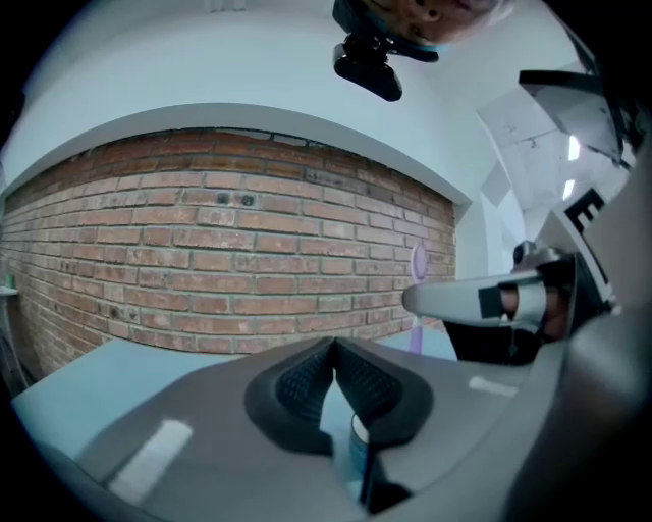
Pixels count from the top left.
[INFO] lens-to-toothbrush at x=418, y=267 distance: 0.116 m
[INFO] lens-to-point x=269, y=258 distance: 0.400 m
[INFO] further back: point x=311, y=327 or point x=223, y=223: Point x=311, y=327
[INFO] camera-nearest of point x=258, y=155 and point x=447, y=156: Point x=258, y=155
